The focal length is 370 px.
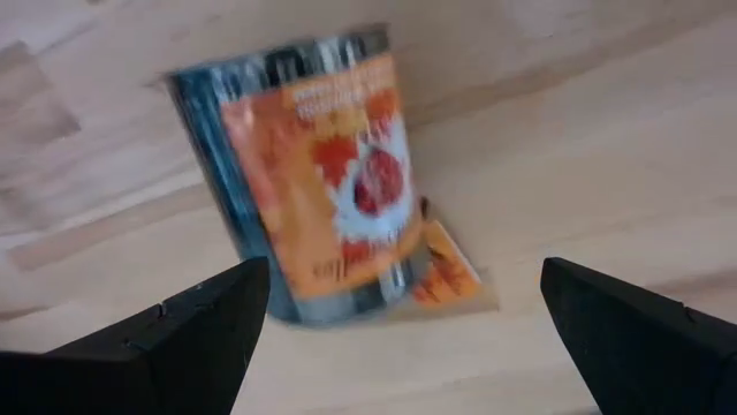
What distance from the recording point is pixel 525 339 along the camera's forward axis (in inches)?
8.86

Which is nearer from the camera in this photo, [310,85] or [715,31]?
[310,85]

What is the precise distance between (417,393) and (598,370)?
192 mm

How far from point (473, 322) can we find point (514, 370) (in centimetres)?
4.9

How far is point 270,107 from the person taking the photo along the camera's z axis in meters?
0.104

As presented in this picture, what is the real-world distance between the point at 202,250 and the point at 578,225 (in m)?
0.204

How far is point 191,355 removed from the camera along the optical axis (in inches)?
2.69

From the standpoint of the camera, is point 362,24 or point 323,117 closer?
point 323,117

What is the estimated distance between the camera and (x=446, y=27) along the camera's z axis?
0.155 meters

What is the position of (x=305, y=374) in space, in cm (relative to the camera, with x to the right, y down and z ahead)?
(-4.4, 11.0, 25.1)

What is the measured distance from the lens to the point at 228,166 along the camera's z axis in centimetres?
11.3

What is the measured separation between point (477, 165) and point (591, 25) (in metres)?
0.072

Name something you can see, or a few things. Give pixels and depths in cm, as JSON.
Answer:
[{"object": "fallen tin", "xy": [317, 173], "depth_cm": 11.3}]

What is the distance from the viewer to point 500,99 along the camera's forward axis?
166mm

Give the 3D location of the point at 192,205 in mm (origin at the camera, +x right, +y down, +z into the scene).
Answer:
(-96, -3, 200)

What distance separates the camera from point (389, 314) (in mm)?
224

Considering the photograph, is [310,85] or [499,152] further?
[499,152]

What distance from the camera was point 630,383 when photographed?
7.4cm
